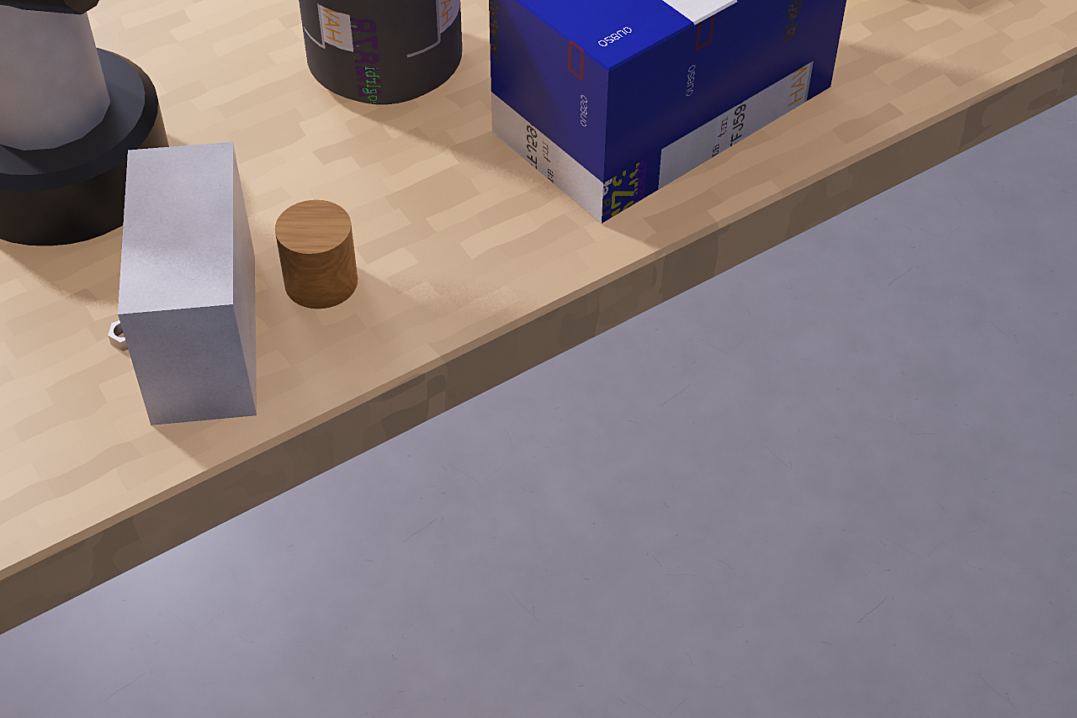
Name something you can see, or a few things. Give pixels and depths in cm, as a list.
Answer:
- block [188, 283]: 49.3 cm

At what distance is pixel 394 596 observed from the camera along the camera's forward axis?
1401 mm

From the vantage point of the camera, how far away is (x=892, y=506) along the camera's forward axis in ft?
4.804

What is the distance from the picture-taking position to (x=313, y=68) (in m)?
0.627

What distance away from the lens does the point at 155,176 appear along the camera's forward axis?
0.524 meters

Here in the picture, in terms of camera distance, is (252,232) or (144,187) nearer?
(144,187)

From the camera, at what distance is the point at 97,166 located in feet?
1.832

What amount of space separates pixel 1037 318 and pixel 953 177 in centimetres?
21.0

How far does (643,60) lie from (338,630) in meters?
0.926

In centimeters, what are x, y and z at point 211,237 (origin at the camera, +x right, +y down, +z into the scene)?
(-10.3, -3.8, 50.6)

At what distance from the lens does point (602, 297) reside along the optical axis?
57.5 cm

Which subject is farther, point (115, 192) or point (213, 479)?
point (115, 192)

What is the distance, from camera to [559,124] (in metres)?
0.575

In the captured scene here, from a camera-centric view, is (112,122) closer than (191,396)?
No

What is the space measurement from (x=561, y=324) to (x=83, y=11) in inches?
7.56

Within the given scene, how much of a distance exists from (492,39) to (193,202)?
133 millimetres

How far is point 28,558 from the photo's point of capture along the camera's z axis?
49.4 centimetres

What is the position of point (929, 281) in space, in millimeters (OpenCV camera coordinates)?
(401, -80, 1645)
